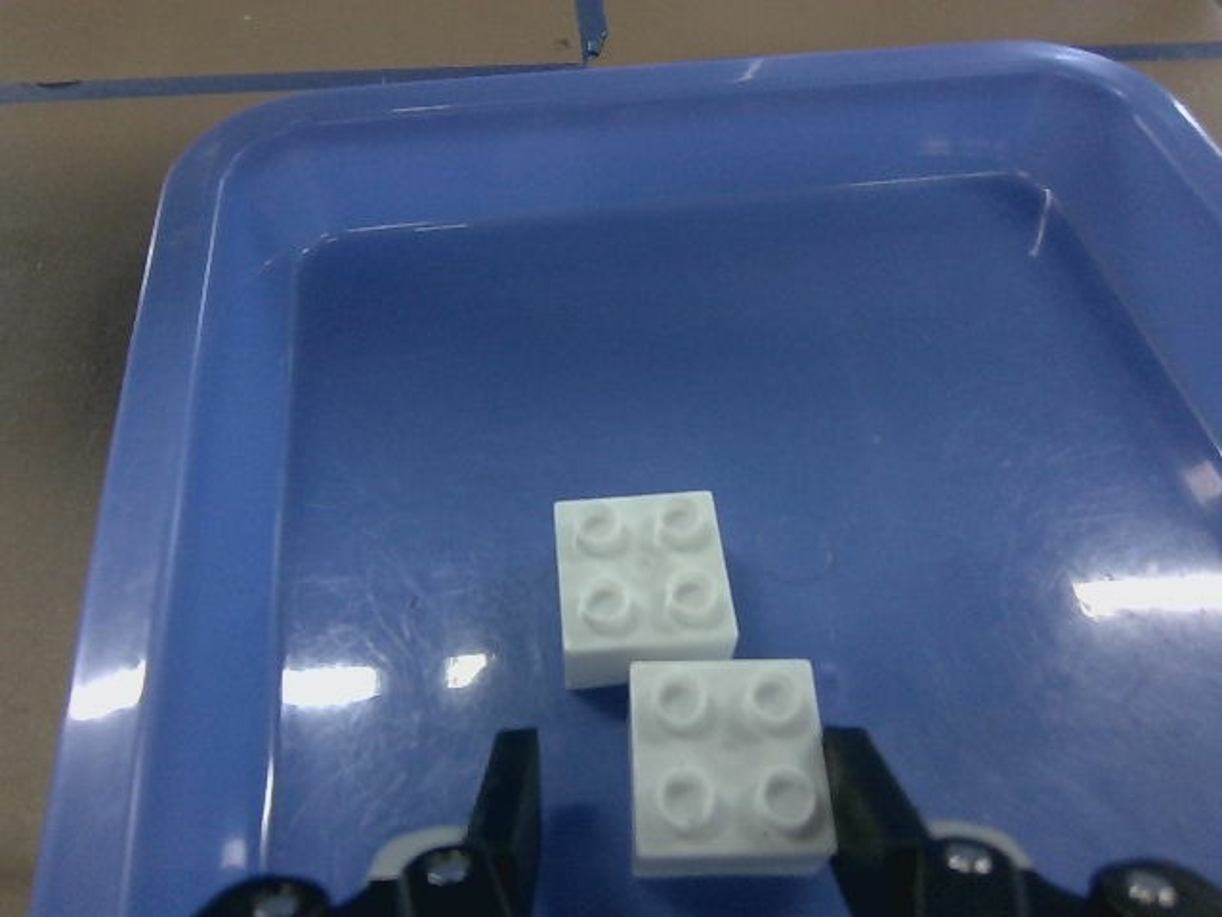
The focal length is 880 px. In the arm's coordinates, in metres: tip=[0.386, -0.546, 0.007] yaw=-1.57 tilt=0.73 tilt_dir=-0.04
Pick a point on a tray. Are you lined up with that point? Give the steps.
Tray: at (884, 297)
Spot straight below the gripper: (682, 784)
Error right in the picture ≈ 0.061 m
Error up in the picture ≈ 0.126 m
Picture right, in the arm's axes = (cos(yaw), sin(yaw)) = (cos(-1.57), sin(-1.57)) = (0.001, -1.000)
Picture up, in the arm's axes = (-sin(yaw), cos(yaw)) = (1.000, 0.001)
Move = error right × picture right + error up × picture up = 0.061 × (0.001, -1.000) + 0.126 × (1.000, 0.001) = (0.126, -0.061) m
New position = tip + move = (0.386, -0.546) + (0.126, -0.061) = (0.512, -0.607) m
Length of the move = √(0.126² + (-0.061)²) = 0.140 m
Lined up (within 0.02 m)? 0.140 ≥ 0.02, so no
